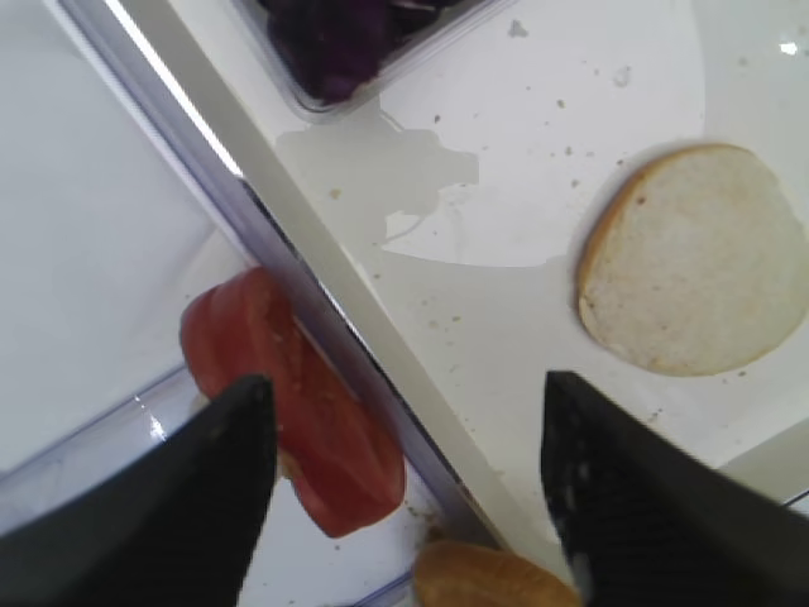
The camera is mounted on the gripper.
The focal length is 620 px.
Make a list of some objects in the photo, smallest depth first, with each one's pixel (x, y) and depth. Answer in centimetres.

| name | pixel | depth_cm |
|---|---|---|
| red bell pepper | [346, 471] | 18.3 |
| clear plastic container | [464, 17] | 20.4 |
| clear plastic container | [125, 211] | 21.7 |
| white tray | [449, 216] | 22.6 |
| round bread slice | [699, 263] | 22.7 |
| round bread slice | [446, 573] | 22.9 |

